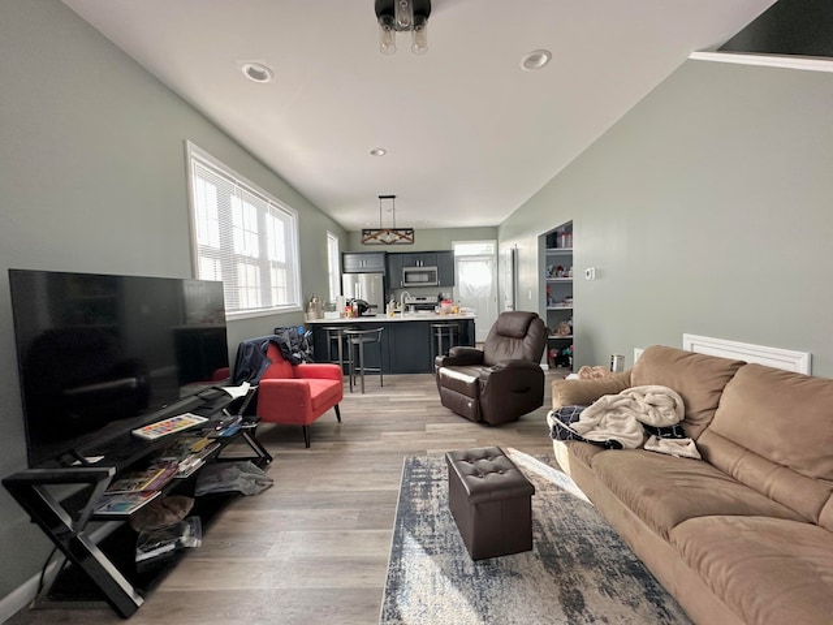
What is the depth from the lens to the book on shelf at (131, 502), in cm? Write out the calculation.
Opposite edges: (93, 514), (161, 491)
True size across the view ≈ 30.9 cm
Size in pixels = √((161 − 93)² + (514 − 491)²) = 72 px
Focal length ≈ 330 px
Distance from the camera = focal length × true size / size in pixels = 330 × 30.9 / 72 = 141.6 cm
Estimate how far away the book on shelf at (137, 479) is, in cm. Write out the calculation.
Opposite edges: (106, 491), (177, 472)
True size across the view ≈ 34.9 cm
Size in pixels = √((177 − 106)² + (491 − 472)²) = 73 px
Distance from the camera = focal length × true size / size in pixels = 330 × 34.9 / 73 = 157.8 cm
